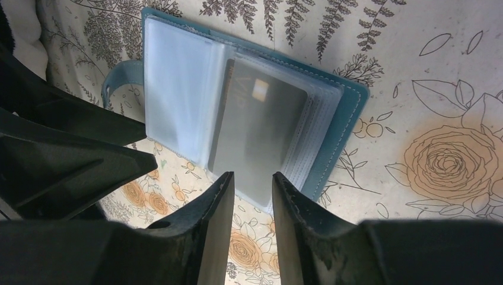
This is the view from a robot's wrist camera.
Question: Are my finger tips less than 60 mm off from the dark card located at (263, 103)?
Answer: Yes

